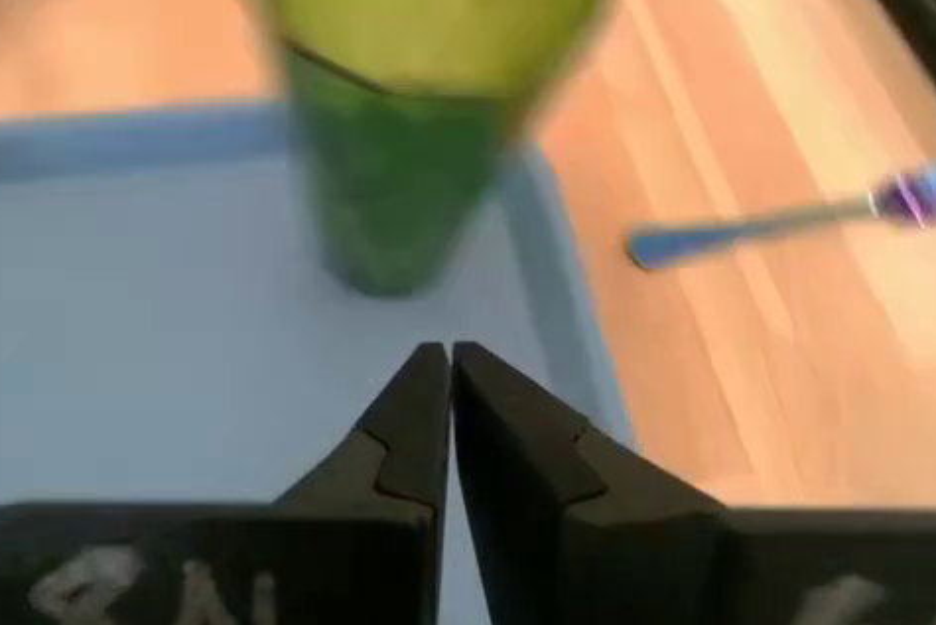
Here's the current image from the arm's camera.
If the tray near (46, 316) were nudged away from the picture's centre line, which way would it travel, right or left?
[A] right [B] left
B
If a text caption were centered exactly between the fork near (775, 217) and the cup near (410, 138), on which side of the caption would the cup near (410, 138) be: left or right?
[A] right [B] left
B
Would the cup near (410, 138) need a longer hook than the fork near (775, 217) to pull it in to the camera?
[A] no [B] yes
A
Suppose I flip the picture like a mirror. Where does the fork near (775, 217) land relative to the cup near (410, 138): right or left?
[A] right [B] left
B
